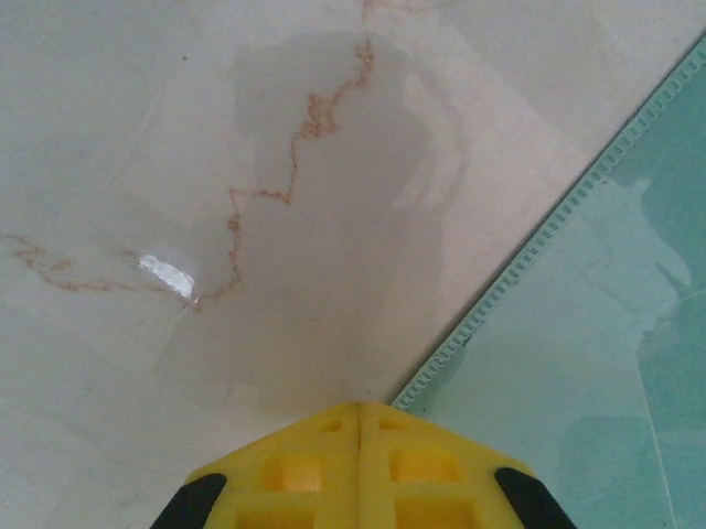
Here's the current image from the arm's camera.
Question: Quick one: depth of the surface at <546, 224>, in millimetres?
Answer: approximately 86mm

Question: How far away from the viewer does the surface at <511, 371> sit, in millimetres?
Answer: approximately 97mm

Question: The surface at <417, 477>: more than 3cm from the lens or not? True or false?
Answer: true

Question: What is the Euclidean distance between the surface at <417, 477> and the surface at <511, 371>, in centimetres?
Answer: approximately 3.7cm

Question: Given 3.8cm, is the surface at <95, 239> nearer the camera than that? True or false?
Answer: false

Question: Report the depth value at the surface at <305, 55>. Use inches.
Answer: approximately 2.9in

